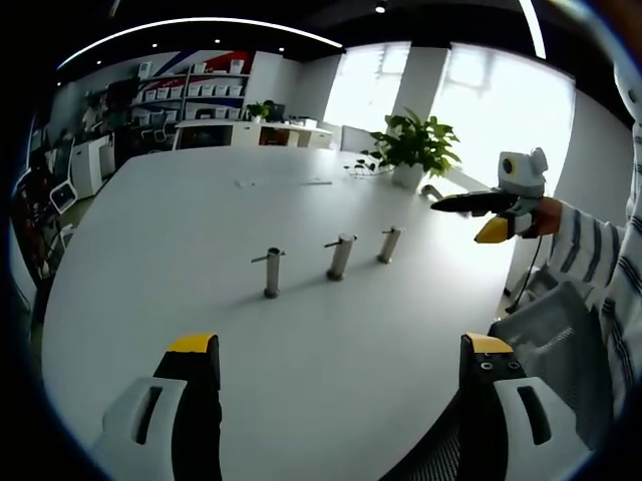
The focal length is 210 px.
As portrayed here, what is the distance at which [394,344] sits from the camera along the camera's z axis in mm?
221

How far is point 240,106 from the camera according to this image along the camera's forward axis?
3682 millimetres

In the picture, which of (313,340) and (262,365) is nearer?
(262,365)

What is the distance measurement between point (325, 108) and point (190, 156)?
155.55 inches

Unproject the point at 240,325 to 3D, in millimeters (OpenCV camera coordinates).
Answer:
(-100, 84, 195)

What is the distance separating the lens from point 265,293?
23.7 cm

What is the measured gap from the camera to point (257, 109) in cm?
251.1

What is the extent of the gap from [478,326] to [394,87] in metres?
3.438

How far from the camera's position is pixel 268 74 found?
362.3 centimetres

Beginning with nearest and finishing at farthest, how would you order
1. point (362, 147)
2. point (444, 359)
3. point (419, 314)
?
point (444, 359) → point (419, 314) → point (362, 147)

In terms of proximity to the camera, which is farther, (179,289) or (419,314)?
(419,314)

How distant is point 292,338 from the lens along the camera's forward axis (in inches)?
7.92

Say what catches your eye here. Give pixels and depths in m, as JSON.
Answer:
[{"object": "potted plant", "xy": [413, 151], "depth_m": 0.768}]

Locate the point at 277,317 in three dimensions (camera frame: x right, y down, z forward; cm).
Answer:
(-6.4, 7.9, 21.7)

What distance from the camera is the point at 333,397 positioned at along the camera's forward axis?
15.6 cm

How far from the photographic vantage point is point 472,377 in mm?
62

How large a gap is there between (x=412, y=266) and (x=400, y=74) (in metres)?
3.395

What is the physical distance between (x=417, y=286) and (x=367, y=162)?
3.414 ft
